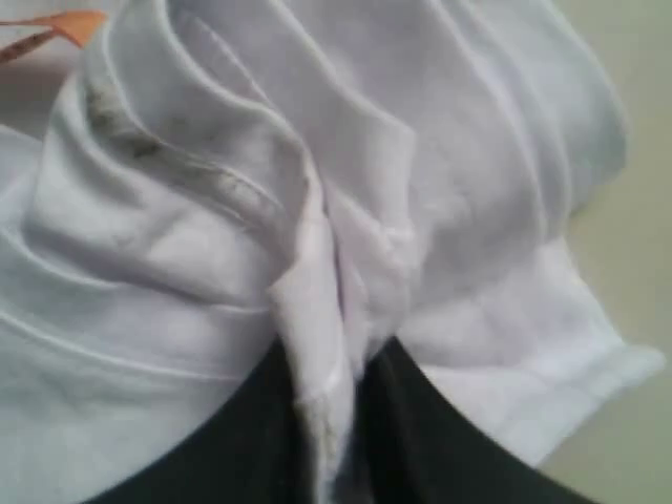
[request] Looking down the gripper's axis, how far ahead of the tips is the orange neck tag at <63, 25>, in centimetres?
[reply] 5
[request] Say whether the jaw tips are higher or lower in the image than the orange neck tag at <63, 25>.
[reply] lower
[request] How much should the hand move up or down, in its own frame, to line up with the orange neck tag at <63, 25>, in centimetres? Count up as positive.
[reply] 7
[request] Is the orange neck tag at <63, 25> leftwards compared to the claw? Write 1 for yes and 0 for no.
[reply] 1
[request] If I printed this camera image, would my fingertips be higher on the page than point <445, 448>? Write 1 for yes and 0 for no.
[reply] 1
